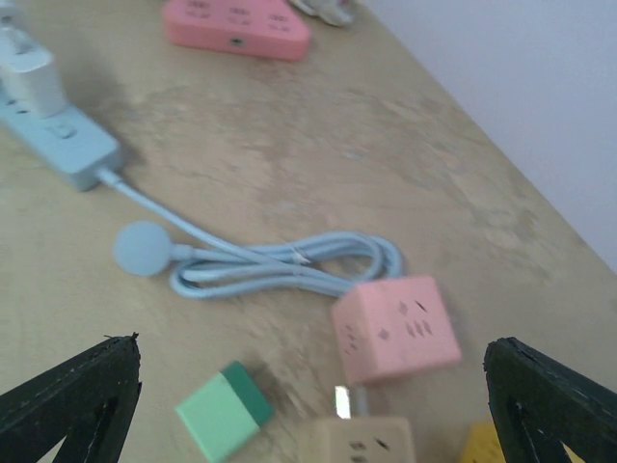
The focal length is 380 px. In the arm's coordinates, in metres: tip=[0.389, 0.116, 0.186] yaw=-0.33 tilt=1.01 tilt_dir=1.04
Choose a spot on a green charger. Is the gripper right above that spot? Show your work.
Green charger: at (228, 410)
Where the gripper would land: (235, 409)
Error right in the image ≈ -0.005 m
Error up in the image ≈ -0.001 m
Image right, in the arm's axes = (cos(yaw), sin(yaw)) = (cos(-0.33), sin(-0.33)) = (0.946, -0.324)
Image up, in the arm's axes = (-sin(yaw), cos(yaw)) = (0.324, 0.946)
Move = error right × image right + error up × image up = -0.005 × (0.946, -0.324) + (-0.001) × (0.324, 0.946) = (-0.005, 0.001) m
Target = tip + move = (0.389, 0.116) + (-0.005, 0.001) = (0.384, 0.117) m
Length of the move = √((-0.005)² + 0.001²) = 0.005 m
Lined up (within 0.02 m)? 0.005 < 0.02, so yes
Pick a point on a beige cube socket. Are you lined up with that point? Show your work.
Beige cube socket: at (373, 439)
Where the gripper would land: (235, 409)
Error right in the image ≈ 0.071 m
Error up in the image ≈ -0.016 m
Image right, in the arm's axes = (cos(yaw), sin(yaw)) = (cos(-0.33), sin(-0.33)) = (0.946, -0.324)
Image up, in the arm's axes = (-sin(yaw), cos(yaw)) = (0.324, 0.946)
Move = error right × image right + error up × image up = 0.071 × (0.946, -0.324) + (-0.016) × (0.324, 0.946) = (0.062, -0.038) m
Target = tip + move = (0.389, 0.116) + (0.062, -0.038) = (0.451, 0.078) m
Length of the move = √(0.062² + (-0.038)²) = 0.073 m
Lined up (within 0.02 m)? 0.073 ≥ 0.02, so no
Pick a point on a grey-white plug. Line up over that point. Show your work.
Grey-white plug: at (145, 248)
Where the gripper would land: (235, 409)
Error right in the image ≈ -0.069 m
Error up in the image ≈ 0.091 m
Image right, in the arm's axes = (cos(yaw), sin(yaw)) = (cos(-0.33), sin(-0.33)) = (0.946, -0.324)
Image up, in the arm's axes = (-sin(yaw), cos(yaw)) = (0.324, 0.946)
Move = error right × image right + error up × image up = -0.069 × (0.946, -0.324) + 0.091 × (0.324, 0.946) = (-0.036, 0.108) m
Target = tip + move = (0.389, 0.116) + (-0.036, 0.108) = (0.353, 0.224) m
Length of the move = √((-0.036)² + 0.108²) = 0.114 m
Lined up already (within 0.02 m)? 0.114 ≥ 0.02, so no
